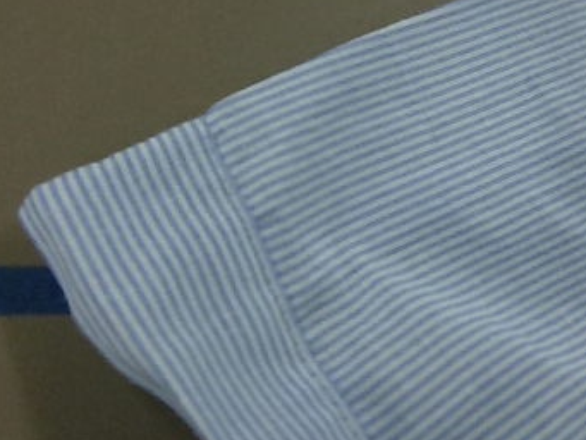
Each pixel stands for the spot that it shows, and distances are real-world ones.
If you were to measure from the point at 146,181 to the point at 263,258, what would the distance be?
0.097 ft

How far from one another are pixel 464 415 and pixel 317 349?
0.111 ft

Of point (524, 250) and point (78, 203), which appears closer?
point (78, 203)

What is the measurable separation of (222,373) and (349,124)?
63 mm

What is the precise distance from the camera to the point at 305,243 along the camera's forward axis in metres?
0.175

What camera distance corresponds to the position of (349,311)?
0.173 m

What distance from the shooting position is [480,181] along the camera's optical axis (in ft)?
0.625

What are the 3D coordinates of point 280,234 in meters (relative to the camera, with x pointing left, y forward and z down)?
(0.003, 0.174, 0.003)

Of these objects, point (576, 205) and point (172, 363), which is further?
point (576, 205)

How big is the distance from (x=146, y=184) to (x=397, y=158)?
0.058m

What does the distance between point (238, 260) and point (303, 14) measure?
6.5 cm

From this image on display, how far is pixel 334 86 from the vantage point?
0.187 meters

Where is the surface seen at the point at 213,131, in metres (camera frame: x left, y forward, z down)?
(0.017, 0.177, -0.020)

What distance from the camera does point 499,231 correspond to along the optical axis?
18.9 cm

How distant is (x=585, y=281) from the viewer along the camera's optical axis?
0.629 ft

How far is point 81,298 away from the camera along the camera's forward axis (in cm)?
16.4

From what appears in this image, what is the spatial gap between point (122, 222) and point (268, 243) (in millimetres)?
31

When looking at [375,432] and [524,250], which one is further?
[524,250]

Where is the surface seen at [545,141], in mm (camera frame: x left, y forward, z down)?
(-64, 198, -20)

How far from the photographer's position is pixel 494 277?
0.610 ft

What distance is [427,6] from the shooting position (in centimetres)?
20.3
